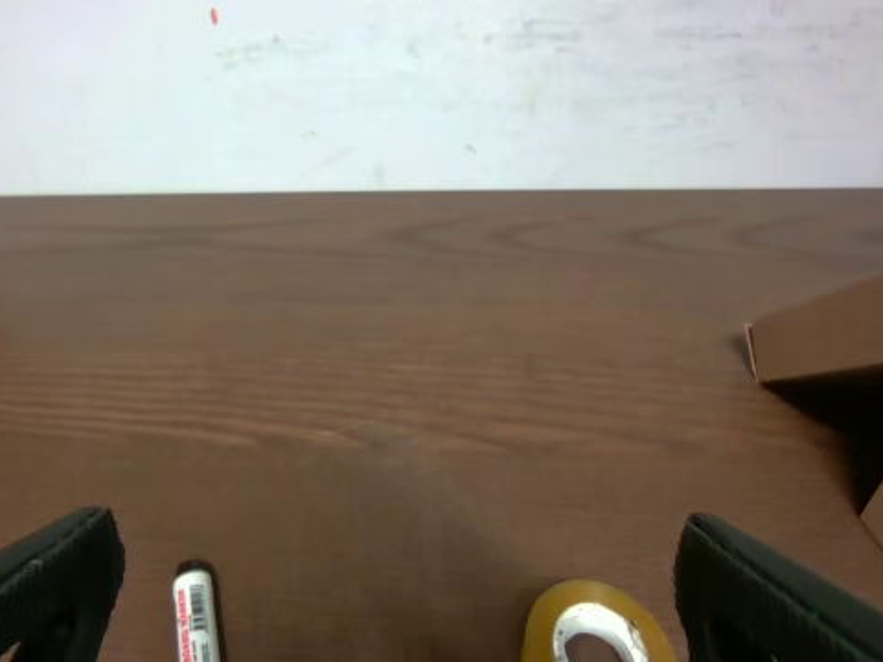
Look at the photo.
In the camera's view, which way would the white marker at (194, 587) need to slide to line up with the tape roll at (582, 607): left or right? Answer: right
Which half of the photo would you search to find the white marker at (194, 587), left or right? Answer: left
